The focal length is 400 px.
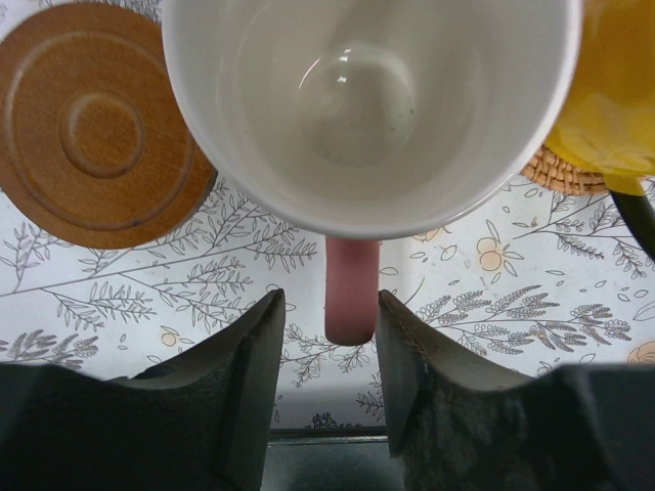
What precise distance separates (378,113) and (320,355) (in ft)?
0.40

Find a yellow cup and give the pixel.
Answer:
[614,92]

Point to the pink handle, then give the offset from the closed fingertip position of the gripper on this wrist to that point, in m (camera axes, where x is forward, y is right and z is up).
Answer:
(353,292), offset (-0.041, 0.007, 0.007)

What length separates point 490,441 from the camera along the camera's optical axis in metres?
0.05

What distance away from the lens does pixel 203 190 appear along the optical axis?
18.3 cm

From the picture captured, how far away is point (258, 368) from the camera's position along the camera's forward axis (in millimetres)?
104

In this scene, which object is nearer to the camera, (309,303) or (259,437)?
(259,437)

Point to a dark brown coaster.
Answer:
(96, 123)

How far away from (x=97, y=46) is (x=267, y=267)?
0.12m

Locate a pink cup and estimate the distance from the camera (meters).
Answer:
[368, 102], 0.160 meters

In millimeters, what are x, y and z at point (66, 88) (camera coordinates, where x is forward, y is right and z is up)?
(180, -120, 73)

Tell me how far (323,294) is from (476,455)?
0.486 ft

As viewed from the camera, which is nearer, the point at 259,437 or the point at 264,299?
the point at 259,437

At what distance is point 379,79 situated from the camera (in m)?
0.16

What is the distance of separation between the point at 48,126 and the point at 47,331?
0.11 m

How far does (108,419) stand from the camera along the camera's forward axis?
0.04 m

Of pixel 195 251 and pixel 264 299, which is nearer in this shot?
pixel 264 299

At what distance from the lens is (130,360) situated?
0.693ft

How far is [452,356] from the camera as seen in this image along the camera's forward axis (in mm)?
85

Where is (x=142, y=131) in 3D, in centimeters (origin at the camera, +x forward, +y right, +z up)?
(18.4, -8.7, 5.5)

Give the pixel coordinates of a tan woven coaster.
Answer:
[558,172]

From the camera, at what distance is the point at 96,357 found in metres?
0.21
